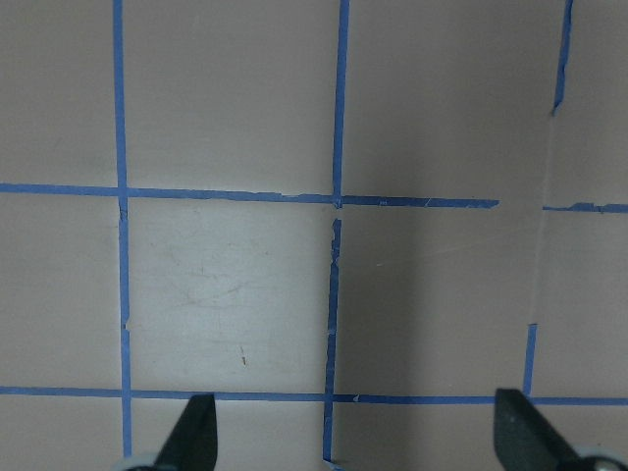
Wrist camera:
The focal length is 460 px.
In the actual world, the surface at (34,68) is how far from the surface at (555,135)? They're about 0.567m apart.
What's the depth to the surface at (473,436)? Roughly 0.563m from the viewpoint.
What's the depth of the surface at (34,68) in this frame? It's roughly 0.480m from the lens.
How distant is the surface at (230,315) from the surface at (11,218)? It comes to 0.263m.
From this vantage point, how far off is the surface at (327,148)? Roughly 0.504m.
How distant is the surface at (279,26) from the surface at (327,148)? I'd say 0.135m.
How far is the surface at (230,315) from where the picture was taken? Roughly 0.530m.
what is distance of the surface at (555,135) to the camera I'd say 0.510m.
